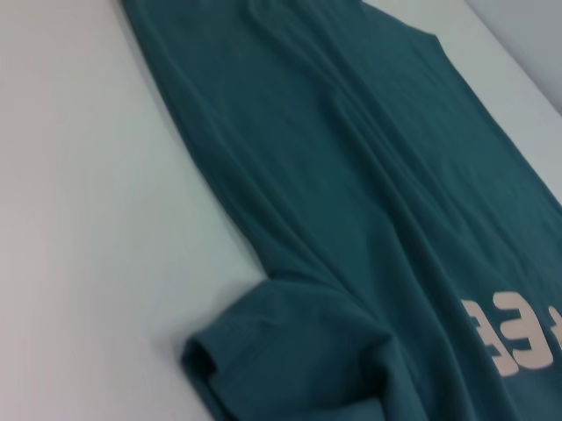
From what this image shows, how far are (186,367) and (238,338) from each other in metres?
0.03

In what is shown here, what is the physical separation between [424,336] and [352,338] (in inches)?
2.41

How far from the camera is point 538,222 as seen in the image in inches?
20.99

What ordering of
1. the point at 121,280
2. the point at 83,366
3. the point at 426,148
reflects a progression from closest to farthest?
the point at 83,366 → the point at 121,280 → the point at 426,148

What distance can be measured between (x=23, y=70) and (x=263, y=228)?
146 millimetres

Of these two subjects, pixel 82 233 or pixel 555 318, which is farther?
pixel 555 318

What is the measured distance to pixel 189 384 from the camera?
0.21m

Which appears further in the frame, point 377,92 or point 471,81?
point 471,81

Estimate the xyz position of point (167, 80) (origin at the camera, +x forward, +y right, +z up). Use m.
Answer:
(0.334, -0.067, 0.083)

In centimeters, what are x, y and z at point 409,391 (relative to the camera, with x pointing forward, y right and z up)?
(26.8, 6.7, -8.9)

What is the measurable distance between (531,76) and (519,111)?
0.29m

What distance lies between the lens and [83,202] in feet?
0.78

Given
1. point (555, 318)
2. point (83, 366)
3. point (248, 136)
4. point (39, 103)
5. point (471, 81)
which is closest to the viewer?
point (83, 366)

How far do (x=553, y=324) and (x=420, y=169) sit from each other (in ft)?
0.52

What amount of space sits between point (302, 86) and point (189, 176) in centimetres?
18.4

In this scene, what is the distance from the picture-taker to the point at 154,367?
0.21 meters

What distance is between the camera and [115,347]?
0.664 ft

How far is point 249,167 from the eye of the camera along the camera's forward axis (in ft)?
1.06

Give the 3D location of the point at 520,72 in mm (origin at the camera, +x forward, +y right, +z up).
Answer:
(999, 453, 262)

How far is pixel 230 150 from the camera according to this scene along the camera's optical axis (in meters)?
0.32

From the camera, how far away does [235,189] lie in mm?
299

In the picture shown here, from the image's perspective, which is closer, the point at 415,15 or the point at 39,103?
the point at 39,103

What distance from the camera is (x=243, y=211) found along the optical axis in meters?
0.29
